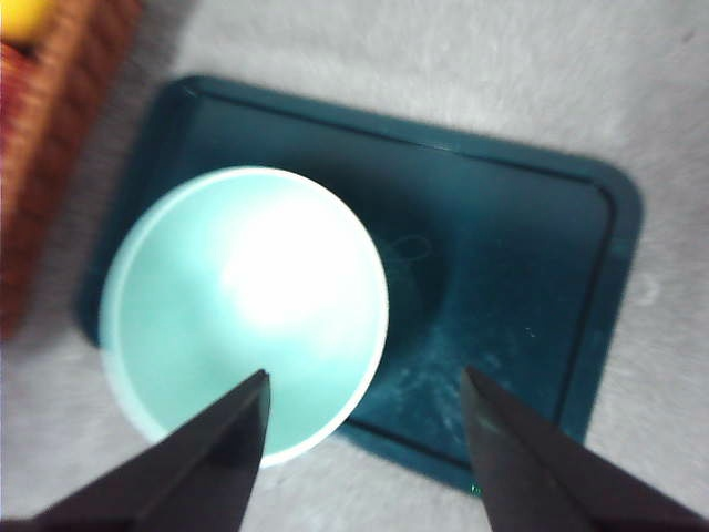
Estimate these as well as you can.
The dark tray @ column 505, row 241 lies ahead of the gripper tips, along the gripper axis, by 12.6 centimeters.
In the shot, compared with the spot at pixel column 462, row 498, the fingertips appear higher.
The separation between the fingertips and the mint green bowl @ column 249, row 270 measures 15.3 centimeters.
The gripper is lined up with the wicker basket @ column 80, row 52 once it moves 14.7 centimeters to the left and 8.1 centimeters up.
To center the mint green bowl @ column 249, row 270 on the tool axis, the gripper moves 6.0 centimeters to the left and 2.6 centimeters down.
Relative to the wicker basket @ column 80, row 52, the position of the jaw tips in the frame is lower.
